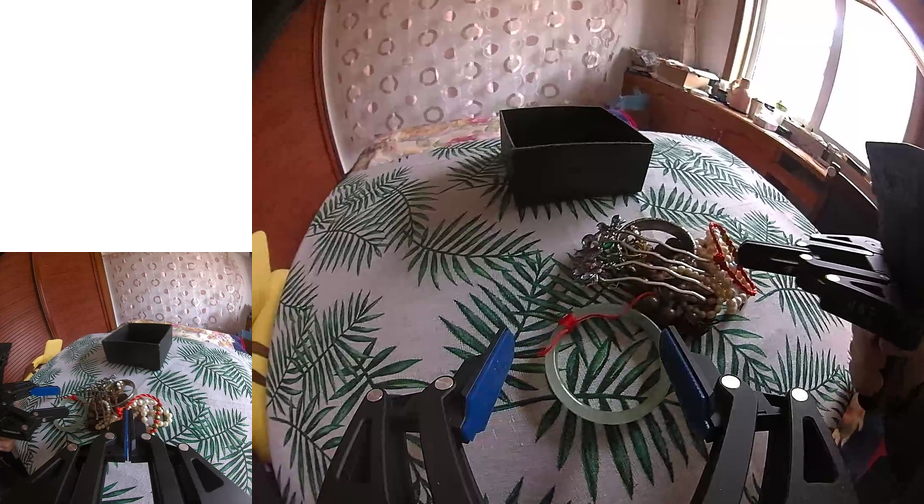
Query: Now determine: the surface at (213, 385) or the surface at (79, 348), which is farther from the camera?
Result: surface at (79, 348)
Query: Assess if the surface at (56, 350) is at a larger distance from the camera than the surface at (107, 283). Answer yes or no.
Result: No.
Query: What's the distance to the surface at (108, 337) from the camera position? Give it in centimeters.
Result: 25.8
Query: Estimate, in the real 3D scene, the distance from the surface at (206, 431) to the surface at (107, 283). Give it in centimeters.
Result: 254.3
